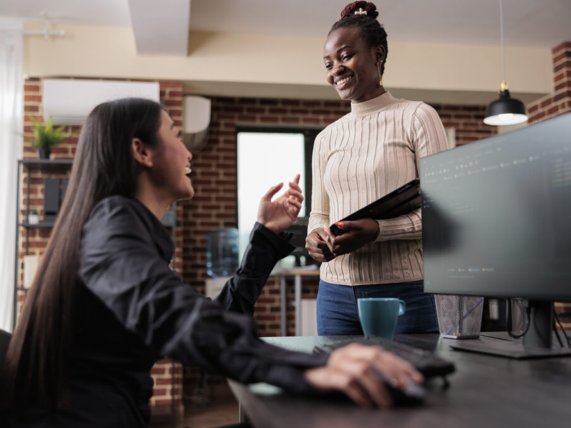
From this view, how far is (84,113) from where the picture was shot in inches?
149

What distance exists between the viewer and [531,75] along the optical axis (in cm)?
429

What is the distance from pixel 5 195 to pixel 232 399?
2.35 m

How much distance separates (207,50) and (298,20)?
695 millimetres

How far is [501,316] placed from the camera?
165 inches

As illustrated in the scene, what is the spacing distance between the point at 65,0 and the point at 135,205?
321 centimetres

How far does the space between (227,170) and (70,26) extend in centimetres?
167

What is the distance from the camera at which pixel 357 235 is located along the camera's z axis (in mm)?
1280

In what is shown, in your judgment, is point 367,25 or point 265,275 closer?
point 265,275

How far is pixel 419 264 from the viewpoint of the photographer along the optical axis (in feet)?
4.57

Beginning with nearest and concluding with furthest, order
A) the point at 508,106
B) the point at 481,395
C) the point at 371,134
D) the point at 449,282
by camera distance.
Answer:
the point at 481,395 < the point at 449,282 < the point at 371,134 < the point at 508,106

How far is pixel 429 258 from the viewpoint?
1.13 metres

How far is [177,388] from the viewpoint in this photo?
12.6 ft

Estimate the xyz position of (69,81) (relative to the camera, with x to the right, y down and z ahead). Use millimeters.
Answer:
(-1499, -917, 3780)

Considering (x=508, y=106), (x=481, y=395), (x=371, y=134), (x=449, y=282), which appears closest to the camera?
(x=481, y=395)

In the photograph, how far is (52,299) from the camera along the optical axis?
0.79m

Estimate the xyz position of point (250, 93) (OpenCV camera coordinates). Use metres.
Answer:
(-0.28, -0.96, 4.31)

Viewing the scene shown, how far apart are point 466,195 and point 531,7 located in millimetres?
3243

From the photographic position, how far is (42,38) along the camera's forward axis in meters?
3.84

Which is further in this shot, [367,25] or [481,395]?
[367,25]

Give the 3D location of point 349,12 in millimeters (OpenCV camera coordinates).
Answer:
(193, -607, 1628)

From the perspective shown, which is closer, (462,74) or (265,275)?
(265,275)

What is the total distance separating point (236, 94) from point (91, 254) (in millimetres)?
3766
